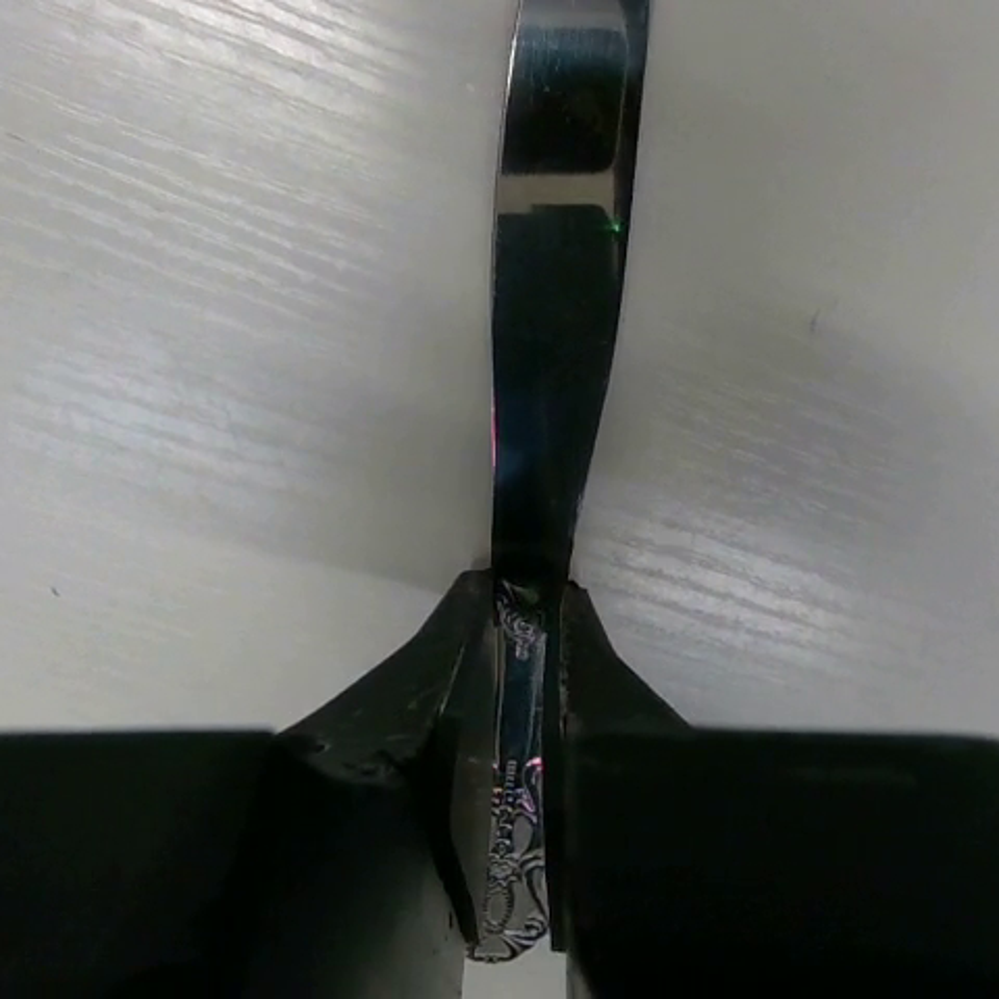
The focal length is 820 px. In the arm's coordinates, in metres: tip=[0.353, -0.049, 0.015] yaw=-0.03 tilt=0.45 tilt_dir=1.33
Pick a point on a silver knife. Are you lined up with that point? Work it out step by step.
Silver knife: pixel (579, 50)
Spot straight below the gripper: (522, 583)
Offset right in the picture: about 0.008 m
Offset up in the picture: about 0.088 m
Picture right, in the arm's axes = (cos(yaw), sin(yaw)) = (cos(-0.03), sin(-0.03)) = (1.000, -0.030)
Picture up, in the arm's axes = (-sin(yaw), cos(yaw)) = (0.030, 1.000)
Move = offset right * picture right + offset up * picture up = 0.008 * (1.000, -0.030) + 0.088 * (0.030, 1.000) = (0.011, 0.088) m
New position = tip + move = (0.353, -0.049) + (0.011, 0.088) = (0.364, 0.039) m
Distance to move = sqrt(0.011^2 + 0.088^2) = 0.089 m
Lined up (within 0.02 m)? 0.089 >= 0.02, so no
